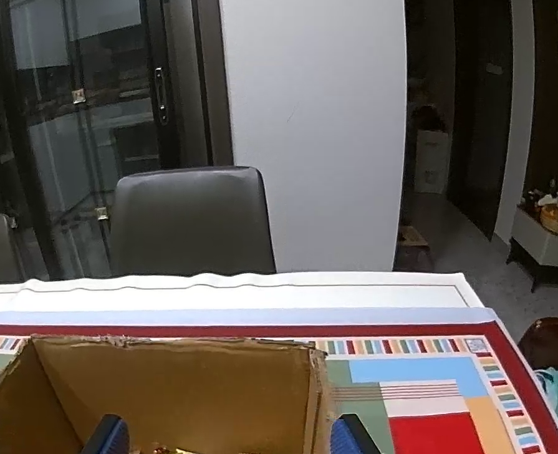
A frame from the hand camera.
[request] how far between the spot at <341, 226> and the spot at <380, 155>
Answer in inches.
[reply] 11.8 in
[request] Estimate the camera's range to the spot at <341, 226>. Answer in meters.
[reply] 1.411 m
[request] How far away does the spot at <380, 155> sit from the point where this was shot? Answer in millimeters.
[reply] 1309 mm
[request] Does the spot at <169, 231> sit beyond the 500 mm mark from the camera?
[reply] Yes
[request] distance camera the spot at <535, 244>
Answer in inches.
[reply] 74.2 in
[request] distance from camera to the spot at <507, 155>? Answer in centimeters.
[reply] 229.9 cm
